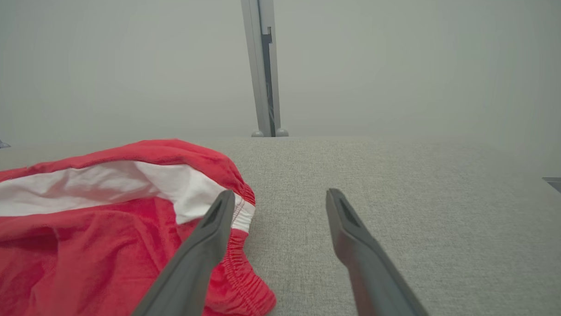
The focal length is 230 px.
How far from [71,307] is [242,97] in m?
0.59

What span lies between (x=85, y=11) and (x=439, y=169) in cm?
82.2

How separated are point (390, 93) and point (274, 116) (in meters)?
0.32

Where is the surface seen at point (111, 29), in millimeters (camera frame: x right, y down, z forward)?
(-425, -323, 574)

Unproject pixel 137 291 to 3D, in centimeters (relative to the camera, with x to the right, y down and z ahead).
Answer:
(-9.1, 8.5, 13.4)

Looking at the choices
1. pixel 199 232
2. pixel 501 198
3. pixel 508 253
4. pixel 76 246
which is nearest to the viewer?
pixel 199 232

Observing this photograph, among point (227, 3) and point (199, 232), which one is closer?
point (199, 232)

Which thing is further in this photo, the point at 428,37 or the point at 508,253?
the point at 428,37

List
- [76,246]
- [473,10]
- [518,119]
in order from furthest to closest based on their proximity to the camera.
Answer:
[518,119], [473,10], [76,246]

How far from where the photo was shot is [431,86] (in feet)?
1.94

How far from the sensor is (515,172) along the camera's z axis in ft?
0.91

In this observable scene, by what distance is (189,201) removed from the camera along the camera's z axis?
140 mm

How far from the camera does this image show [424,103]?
614 millimetres

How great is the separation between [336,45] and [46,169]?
22.86 inches

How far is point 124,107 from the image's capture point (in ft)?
2.25

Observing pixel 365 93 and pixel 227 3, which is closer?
pixel 227 3

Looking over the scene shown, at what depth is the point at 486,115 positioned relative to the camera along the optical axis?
0.61 m

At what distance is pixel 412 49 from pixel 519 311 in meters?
0.57

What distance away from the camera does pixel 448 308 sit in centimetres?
14.4

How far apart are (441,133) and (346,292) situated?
65.9 cm

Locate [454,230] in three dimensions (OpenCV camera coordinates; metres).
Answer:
(0.157, 0.066, 0.199)

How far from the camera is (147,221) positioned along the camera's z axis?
0.15 m

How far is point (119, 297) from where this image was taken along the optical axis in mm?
131
